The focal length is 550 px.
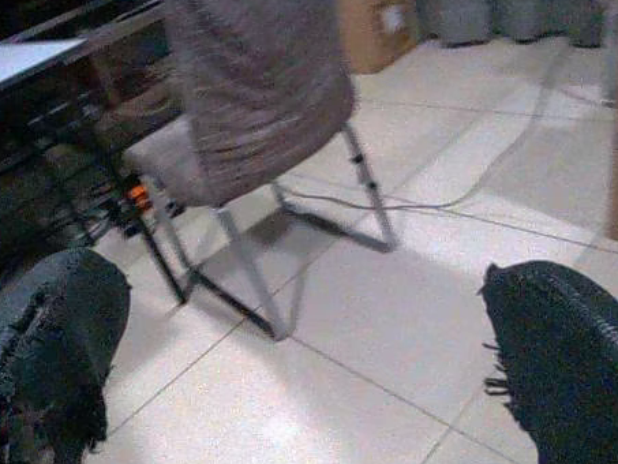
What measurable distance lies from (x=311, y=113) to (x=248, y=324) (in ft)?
1.684

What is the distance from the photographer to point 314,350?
1.156m

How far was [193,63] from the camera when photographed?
2.787 feet

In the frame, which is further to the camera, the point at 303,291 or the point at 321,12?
the point at 303,291

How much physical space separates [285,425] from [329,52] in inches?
27.37

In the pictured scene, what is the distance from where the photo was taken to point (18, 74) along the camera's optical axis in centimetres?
97.8

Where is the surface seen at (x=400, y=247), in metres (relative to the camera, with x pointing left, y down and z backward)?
(-0.216, 0.037, -1.351)

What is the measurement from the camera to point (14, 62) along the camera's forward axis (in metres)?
1.085

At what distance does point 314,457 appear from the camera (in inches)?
37.82

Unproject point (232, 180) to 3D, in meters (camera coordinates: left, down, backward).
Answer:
(0.142, -0.094, -1.012)

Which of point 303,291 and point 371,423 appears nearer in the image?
point 371,423

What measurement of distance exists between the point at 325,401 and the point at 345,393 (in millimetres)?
41

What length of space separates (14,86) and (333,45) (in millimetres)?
602

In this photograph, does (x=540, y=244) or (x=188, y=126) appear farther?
(x=540, y=244)

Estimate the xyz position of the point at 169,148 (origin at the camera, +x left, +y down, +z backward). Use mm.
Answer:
(308, -185, -1200)

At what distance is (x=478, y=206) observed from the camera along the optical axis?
1.395 metres

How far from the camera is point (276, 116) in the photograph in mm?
987

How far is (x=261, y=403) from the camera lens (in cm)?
108.0

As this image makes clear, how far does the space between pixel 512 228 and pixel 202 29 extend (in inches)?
32.86

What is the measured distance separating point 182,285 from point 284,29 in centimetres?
78.3

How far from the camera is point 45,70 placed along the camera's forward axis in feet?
3.331
